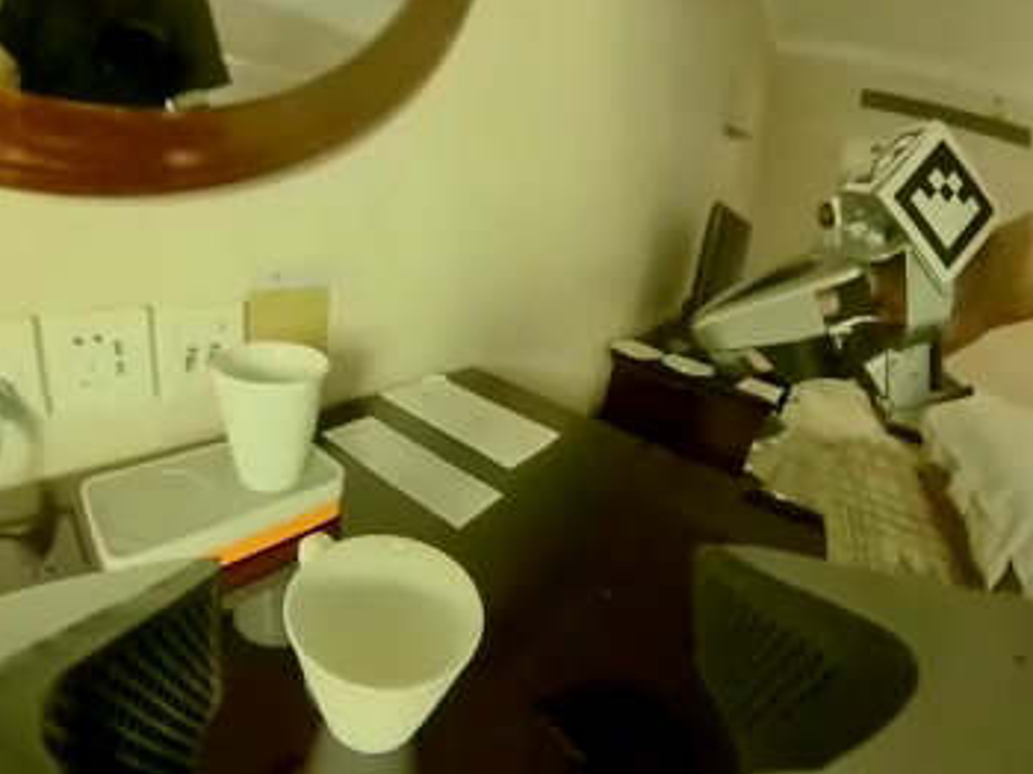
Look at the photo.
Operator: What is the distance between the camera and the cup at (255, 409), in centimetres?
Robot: About 27.5 cm
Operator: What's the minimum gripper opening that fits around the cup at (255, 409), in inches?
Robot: About 2.5 in
